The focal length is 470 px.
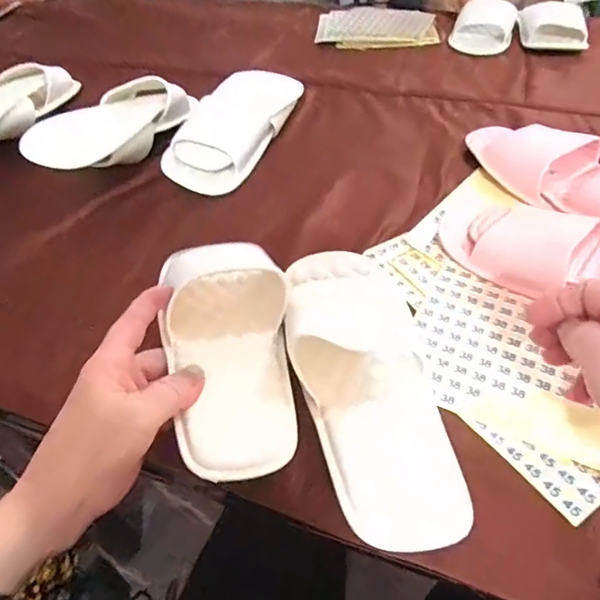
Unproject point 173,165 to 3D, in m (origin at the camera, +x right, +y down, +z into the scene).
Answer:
(-0.142, -0.151, 0.532)

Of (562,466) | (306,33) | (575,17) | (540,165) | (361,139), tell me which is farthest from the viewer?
(306,33)

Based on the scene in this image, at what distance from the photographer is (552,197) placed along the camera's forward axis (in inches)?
18.46

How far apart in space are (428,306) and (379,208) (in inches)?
6.06

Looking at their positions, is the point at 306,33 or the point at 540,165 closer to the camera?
the point at 540,165

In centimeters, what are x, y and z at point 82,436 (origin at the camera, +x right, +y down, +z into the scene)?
(-11.4, 7.1, 24.8)

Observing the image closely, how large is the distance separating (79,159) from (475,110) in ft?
1.653

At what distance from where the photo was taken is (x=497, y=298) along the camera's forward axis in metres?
0.398

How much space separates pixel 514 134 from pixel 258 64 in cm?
43.3

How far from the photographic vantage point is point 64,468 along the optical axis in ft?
0.808

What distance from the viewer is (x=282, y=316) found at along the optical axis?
1.176 ft

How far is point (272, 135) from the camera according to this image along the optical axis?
593mm

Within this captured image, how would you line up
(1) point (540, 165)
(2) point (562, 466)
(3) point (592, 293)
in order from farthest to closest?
(1) point (540, 165)
(2) point (562, 466)
(3) point (592, 293)

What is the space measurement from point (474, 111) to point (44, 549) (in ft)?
2.173

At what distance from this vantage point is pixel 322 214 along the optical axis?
0.508 m

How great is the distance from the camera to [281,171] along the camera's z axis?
56.7 cm

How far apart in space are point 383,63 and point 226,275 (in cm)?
56.4

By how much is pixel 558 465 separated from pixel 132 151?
1.659 feet

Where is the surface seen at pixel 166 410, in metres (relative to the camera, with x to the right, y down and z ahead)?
(-0.079, 0.065, 0.280)

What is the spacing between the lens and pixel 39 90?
65.4cm

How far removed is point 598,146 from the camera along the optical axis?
1.612 feet

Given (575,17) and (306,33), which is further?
(306,33)

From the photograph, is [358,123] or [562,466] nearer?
[562,466]
